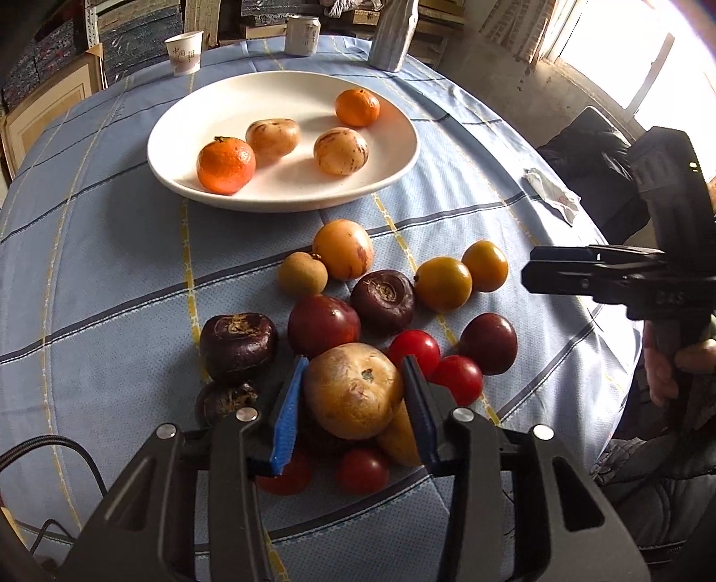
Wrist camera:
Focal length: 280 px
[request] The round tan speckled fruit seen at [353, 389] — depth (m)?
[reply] 0.10 m
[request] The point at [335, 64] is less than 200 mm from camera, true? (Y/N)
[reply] N
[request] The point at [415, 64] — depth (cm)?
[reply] 44 cm
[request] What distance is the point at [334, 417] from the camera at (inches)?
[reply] 4 in
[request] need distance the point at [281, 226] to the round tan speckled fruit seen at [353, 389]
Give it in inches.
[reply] 6 in
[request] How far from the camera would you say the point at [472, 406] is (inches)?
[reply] 6 in
